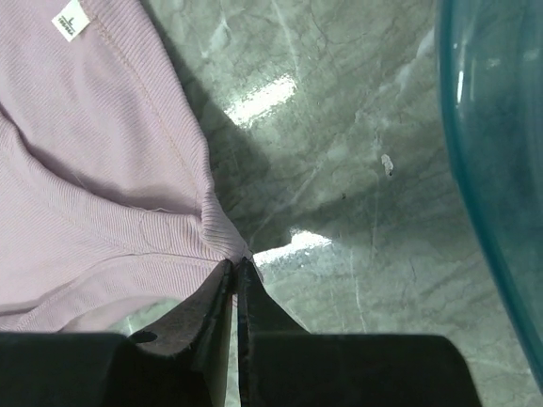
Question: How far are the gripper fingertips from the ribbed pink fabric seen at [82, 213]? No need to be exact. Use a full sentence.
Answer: The straight-line distance between the gripper tips and the ribbed pink fabric seen at [82, 213] is 11 cm.

